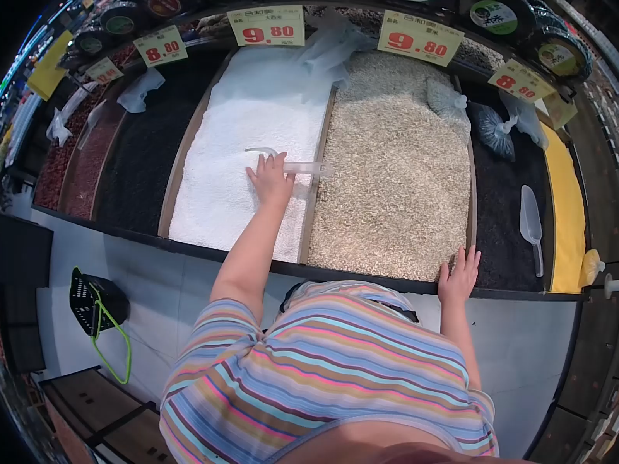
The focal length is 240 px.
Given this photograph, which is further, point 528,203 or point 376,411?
point 528,203

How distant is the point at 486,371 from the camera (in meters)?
1.08

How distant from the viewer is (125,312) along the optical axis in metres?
1.31

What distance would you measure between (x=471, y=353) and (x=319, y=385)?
38.9 cm

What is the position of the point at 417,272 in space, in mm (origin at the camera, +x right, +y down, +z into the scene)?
(256, 95, 520)

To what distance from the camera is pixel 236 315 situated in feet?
0.94

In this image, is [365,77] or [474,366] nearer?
[474,366]

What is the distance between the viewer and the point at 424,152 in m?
0.54

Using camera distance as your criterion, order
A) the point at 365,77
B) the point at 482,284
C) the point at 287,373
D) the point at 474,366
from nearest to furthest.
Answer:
the point at 287,373 → the point at 474,366 → the point at 482,284 → the point at 365,77

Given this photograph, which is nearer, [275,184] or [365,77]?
[275,184]

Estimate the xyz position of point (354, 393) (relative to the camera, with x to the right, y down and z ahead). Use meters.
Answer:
(0.036, 0.138, 0.167)

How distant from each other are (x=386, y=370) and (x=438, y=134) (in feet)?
1.91

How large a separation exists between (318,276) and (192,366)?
1.276 ft

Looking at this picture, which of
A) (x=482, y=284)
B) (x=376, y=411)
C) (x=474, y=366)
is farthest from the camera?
(x=482, y=284)

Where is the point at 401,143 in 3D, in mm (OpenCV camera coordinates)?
(225, -224, 536)

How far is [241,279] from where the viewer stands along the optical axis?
378 millimetres

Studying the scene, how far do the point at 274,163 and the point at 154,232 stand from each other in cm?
39.5

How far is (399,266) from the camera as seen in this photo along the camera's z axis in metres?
0.53

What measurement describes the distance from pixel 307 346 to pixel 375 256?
0.36 meters

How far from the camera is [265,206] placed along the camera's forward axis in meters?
0.47

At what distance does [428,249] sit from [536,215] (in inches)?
15.83

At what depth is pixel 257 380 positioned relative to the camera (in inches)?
6.84

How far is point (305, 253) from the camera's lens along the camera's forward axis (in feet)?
1.75
